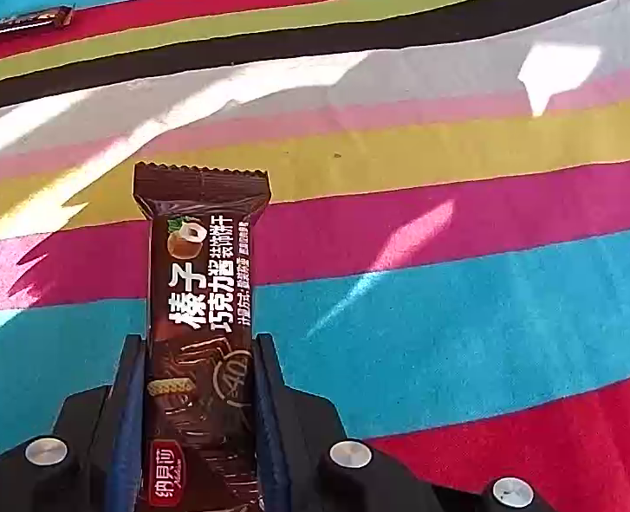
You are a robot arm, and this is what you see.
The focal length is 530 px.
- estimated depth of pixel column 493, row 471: 14.8cm
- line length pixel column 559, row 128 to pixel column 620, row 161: 3.8cm
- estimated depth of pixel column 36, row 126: 27.3cm
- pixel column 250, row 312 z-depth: 11.8cm
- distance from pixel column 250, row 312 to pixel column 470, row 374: 8.9cm
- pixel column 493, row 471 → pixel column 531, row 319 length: 5.9cm
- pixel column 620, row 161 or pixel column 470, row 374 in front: Pixel column 470, row 374
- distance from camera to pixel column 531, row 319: 18.3cm
